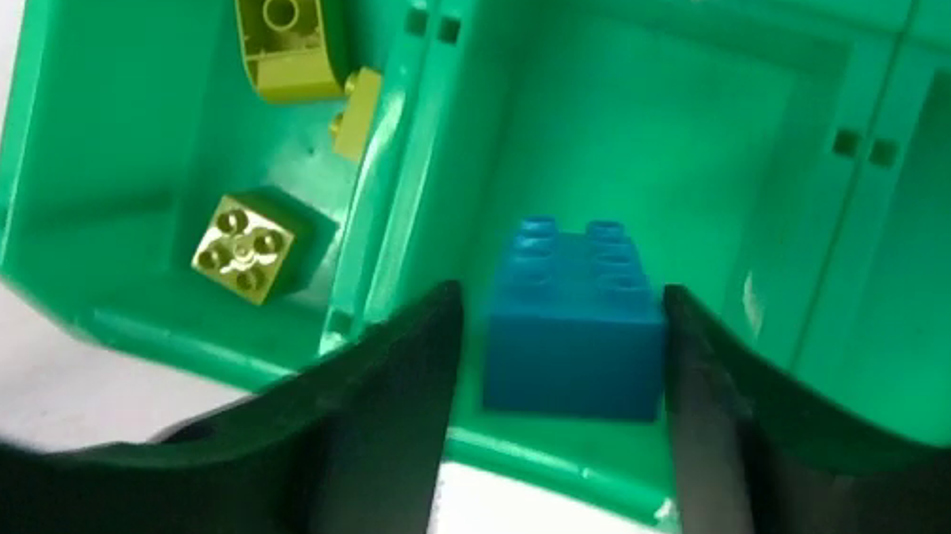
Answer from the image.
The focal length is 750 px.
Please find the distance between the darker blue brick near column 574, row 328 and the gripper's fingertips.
around 2.3 centimeters
